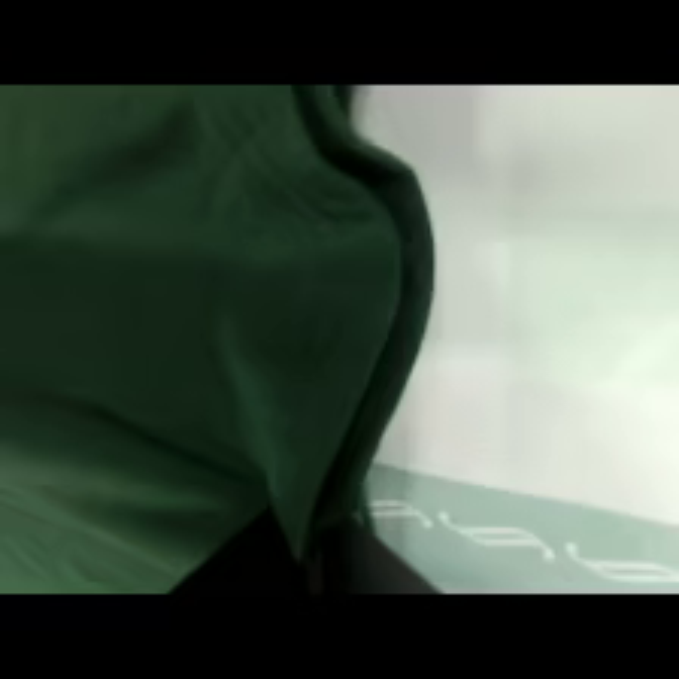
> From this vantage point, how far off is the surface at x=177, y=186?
7.6 inches
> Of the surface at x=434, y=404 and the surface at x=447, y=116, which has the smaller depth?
the surface at x=447, y=116
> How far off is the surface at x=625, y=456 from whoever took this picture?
7.1 inches
